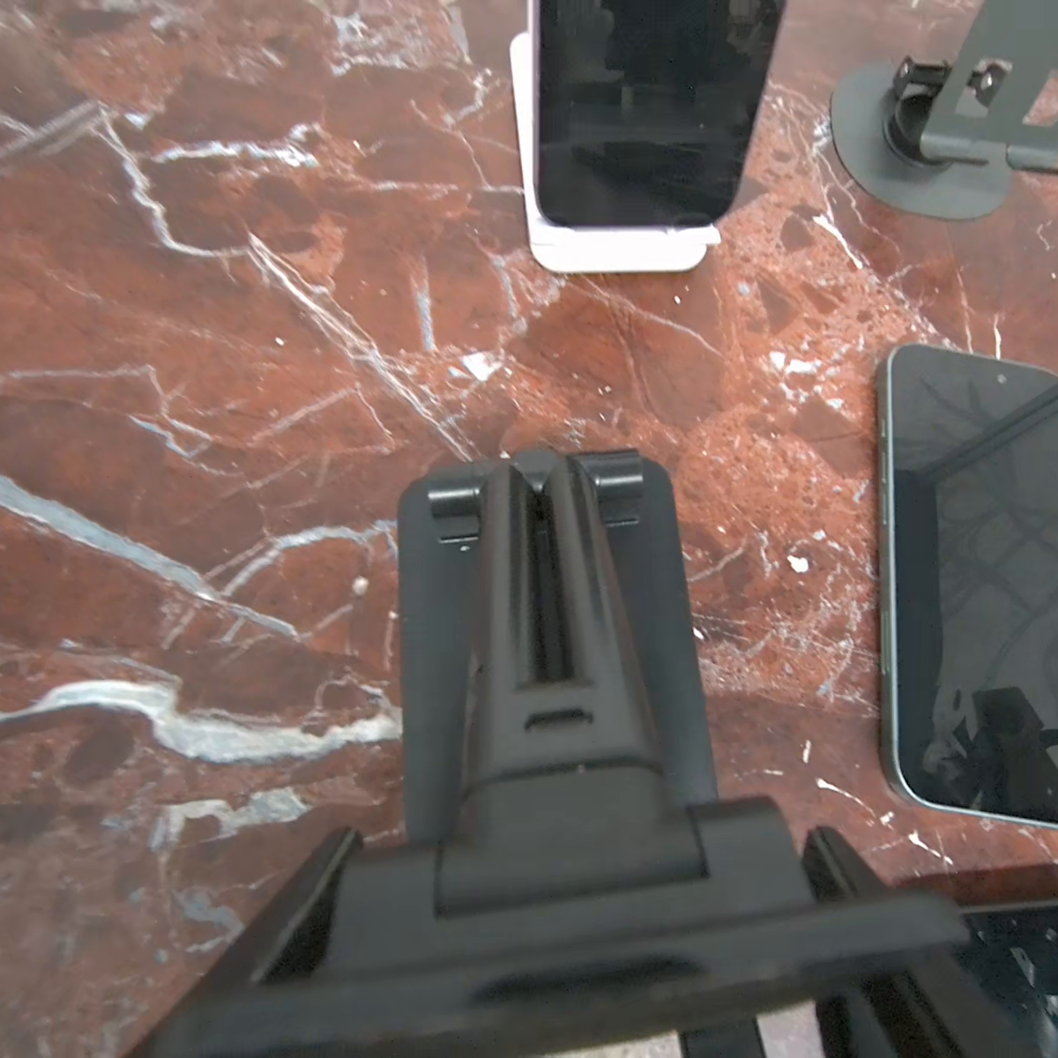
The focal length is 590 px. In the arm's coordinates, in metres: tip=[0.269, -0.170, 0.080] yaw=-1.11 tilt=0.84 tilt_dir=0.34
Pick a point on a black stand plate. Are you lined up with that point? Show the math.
Black stand plate: pixel (423, 642)
Going straight down, the gripper lands at: (584, 870)
Gap right in the picture ≈ -0.034 m
Gap up in the picture ≈ 0.042 m
Picture right, in the arm's axes = (cos(yaw), sin(yaw)) = (cos(-1.11), sin(-1.11)) = (0.445, -0.896)
Picture up, in the arm's axes = (-sin(yaw), cos(yaw)) = (0.896, 0.445)
Move = gap right * picture right + gap up * picture up = -0.034 * (0.445, -0.896) + 0.042 * (0.896, 0.445) = (0.023, 0.049) m
New position = tip + move = (0.269, -0.170) + (0.023, 0.049) = (0.292, -0.121) m
Length of the move = sqrt(0.023^2 + 0.049^2) = 0.054 m
Lined up (within 0.02 m)? 0.054 >= 0.02, so no
